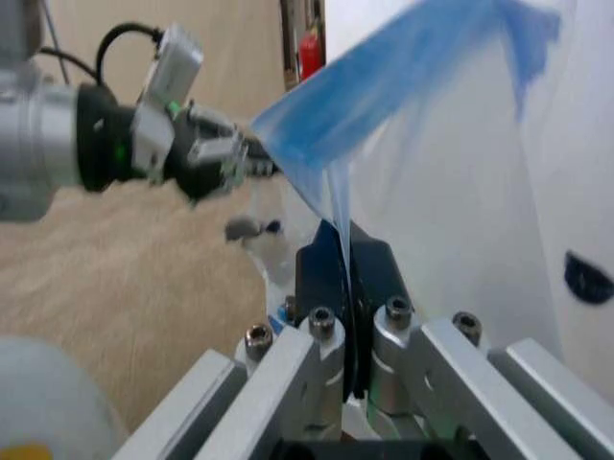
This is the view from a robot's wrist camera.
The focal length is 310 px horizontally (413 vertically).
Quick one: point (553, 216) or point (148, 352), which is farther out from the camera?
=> point (148, 352)
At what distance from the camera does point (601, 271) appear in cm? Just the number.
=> 42.1
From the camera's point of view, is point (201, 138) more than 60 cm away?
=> No.
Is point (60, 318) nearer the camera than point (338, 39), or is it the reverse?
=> point (60, 318)
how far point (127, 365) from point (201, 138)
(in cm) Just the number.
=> 50.8
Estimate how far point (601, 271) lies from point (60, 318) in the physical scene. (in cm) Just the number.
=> 102.7
